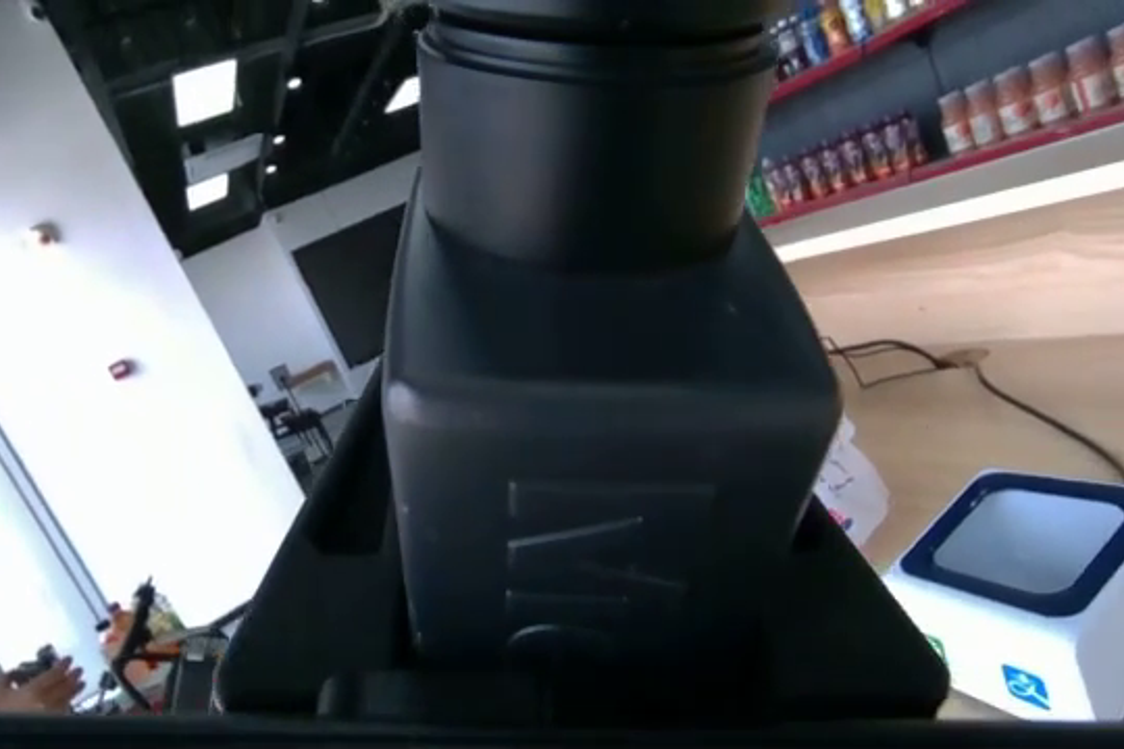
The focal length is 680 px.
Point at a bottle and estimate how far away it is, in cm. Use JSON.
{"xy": [1048, 69], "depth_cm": 162.6}
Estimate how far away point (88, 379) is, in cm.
274.9
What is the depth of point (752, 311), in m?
0.061
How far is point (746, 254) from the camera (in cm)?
6.7
